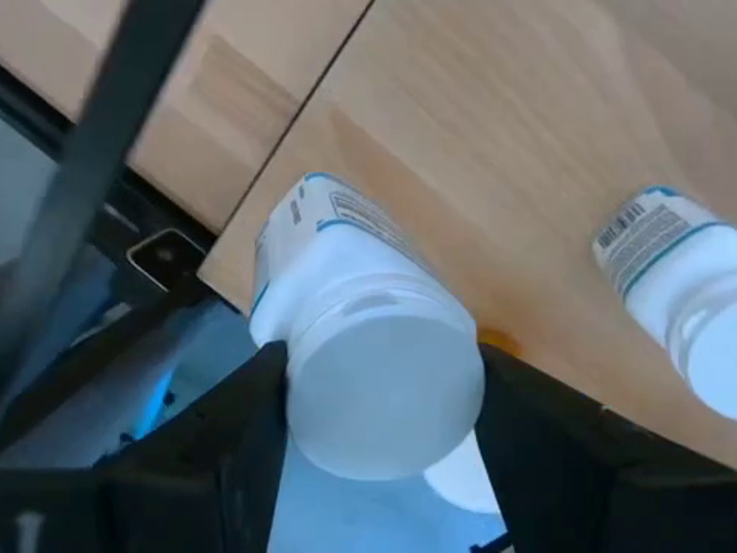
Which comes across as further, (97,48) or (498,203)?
(97,48)

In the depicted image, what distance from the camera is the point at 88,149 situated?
0.280 feet

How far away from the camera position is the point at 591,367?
226mm

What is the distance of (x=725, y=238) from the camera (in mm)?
130

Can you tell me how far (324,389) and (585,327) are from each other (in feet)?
0.55

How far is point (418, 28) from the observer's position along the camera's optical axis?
187 mm

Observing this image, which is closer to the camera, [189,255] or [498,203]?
[498,203]

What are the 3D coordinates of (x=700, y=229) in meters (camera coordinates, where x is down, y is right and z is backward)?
(-0.013, 0.091, -0.140)

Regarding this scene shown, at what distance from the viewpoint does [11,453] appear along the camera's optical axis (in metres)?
0.14

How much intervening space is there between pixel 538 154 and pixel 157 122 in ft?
0.68

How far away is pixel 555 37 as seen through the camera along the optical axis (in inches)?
7.04

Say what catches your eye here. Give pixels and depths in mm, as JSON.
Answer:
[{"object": "white-capped medicine bottle", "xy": [378, 369], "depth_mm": 87}]

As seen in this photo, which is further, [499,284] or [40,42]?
[40,42]

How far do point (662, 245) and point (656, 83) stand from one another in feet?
0.22

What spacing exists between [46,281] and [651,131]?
0.646ft

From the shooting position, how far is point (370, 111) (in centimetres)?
20.2

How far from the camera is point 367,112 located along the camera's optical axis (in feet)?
0.66

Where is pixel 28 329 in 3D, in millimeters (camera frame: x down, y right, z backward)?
(12, -75, -105)
